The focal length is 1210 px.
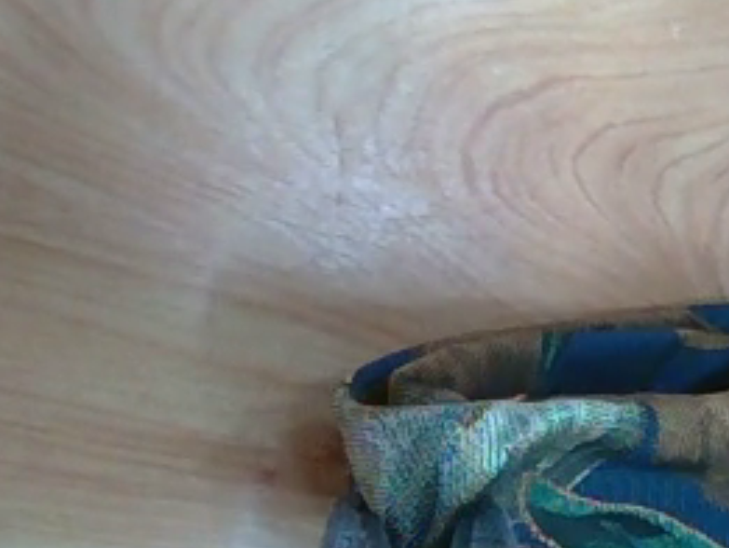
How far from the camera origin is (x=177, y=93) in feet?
0.49

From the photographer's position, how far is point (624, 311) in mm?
176

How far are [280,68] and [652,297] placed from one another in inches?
2.55

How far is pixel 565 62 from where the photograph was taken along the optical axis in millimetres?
165

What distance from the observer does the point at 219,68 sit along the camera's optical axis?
151 mm

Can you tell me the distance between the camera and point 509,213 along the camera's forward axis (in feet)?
0.55

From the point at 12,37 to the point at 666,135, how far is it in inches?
3.47

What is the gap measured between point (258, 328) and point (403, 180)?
0.089ft

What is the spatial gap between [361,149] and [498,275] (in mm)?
27

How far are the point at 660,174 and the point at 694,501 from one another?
47 mm

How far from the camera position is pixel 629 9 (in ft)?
0.55

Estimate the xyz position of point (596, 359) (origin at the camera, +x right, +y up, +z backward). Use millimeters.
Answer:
(33, -12, -167)

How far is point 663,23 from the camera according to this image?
6.63 inches

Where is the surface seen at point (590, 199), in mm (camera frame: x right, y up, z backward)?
(32, 10, -170)

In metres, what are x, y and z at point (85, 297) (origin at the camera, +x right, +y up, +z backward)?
(-0.034, -0.003, -0.151)

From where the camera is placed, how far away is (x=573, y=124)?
0.17 metres

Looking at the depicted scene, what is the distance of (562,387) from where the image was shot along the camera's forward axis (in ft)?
0.54
